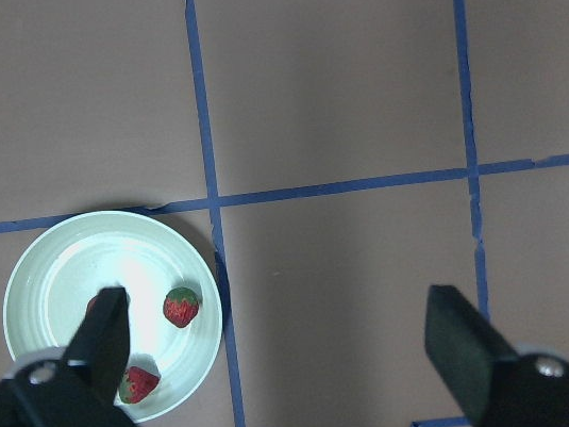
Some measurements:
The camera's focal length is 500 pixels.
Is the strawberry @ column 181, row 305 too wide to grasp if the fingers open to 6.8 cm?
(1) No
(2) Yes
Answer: (1) No
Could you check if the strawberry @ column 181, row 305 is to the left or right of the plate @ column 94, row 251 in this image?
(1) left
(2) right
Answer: (2) right
